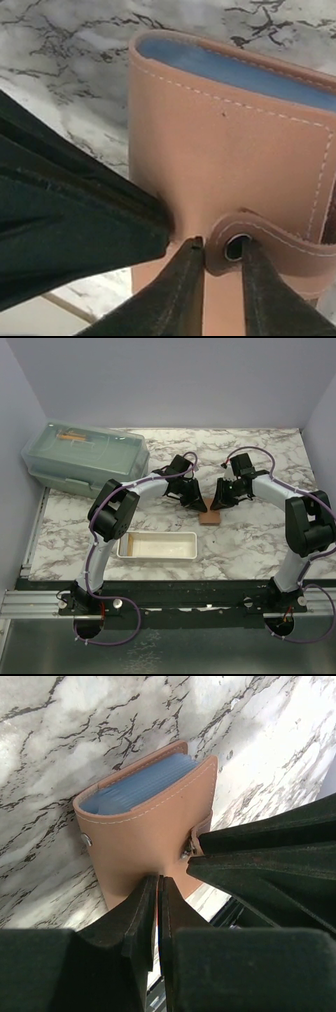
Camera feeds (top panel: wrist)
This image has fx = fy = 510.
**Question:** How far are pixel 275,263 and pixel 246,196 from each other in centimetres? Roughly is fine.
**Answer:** About 2 cm apart.

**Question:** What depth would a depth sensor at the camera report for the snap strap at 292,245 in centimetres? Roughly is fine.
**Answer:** 14 cm or so.

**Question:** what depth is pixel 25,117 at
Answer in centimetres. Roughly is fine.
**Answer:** 15 cm, roughly.

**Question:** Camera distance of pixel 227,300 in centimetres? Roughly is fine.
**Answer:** Pixel 227,300 sits about 16 cm away.

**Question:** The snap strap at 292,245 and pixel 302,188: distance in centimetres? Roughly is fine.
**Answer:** Approximately 2 cm.

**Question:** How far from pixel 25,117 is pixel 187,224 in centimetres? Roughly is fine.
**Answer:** They're about 6 cm apart.

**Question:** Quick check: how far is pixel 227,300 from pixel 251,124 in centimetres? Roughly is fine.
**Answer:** The distance is about 6 cm.

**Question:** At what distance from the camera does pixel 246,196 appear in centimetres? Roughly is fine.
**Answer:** 14 cm, roughly.

